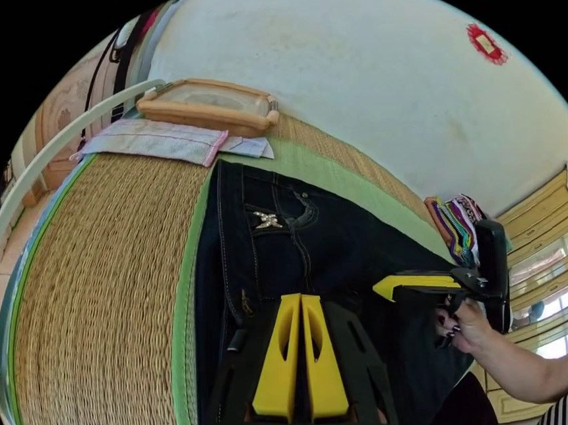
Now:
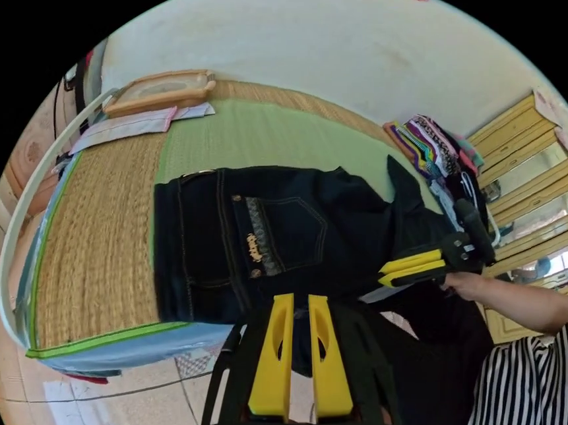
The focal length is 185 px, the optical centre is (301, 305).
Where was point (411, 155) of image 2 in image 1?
[448, 237]
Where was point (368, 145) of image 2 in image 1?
[419, 230]
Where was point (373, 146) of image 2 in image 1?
[422, 230]
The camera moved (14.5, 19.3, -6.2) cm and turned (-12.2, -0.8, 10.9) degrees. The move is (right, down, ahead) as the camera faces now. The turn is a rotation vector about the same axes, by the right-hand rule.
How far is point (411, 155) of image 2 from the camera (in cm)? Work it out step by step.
Match in image 1: (448, 237)
Lens distortion: too large to triangulate
Estimated depth ~ 87.3 cm
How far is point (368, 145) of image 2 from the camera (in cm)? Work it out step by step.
Match in image 1: (419, 230)
Lens distortion: too large to triangulate
Estimated depth ~ 68.6 cm
